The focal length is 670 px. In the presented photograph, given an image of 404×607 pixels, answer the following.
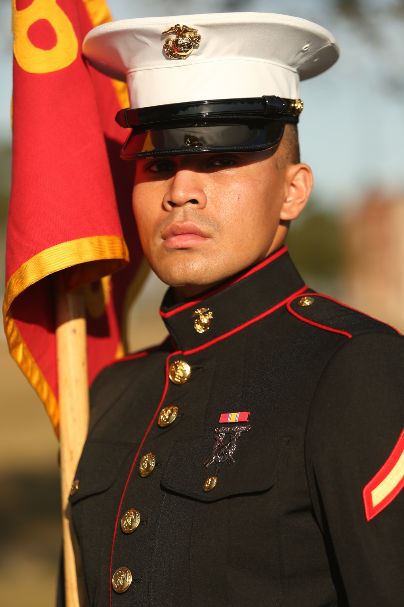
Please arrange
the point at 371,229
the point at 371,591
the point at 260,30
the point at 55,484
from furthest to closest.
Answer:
the point at 371,229, the point at 55,484, the point at 260,30, the point at 371,591

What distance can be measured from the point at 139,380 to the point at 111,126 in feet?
3.14

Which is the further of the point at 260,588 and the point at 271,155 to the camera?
the point at 271,155

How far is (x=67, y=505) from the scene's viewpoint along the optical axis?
2.14 meters

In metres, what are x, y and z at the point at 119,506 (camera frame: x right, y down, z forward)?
(-0.23, 0.57, 1.88)

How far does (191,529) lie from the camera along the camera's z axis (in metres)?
1.66

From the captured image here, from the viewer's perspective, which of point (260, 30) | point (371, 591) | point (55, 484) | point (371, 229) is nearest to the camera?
point (371, 591)

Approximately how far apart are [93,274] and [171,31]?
0.80m

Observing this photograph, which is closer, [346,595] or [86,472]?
[346,595]

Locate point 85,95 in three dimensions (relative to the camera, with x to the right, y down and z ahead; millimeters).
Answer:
(-373, -662, 2137)

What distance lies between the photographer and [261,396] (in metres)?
1.75

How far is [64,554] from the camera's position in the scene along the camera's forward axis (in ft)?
7.15

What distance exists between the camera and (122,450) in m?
2.03

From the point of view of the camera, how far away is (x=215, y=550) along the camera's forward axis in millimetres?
1604

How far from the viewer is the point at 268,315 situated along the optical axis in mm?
1979

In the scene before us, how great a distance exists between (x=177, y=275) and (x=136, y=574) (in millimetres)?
793

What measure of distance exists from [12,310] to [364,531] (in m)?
1.33

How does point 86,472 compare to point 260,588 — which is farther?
point 86,472

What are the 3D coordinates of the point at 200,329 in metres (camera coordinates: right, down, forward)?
(0.00, 0.08, 2.02)

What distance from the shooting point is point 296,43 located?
1918 mm

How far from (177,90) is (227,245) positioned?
0.47 m

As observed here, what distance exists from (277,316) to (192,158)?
1.69 feet

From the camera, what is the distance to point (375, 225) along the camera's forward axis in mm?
30000
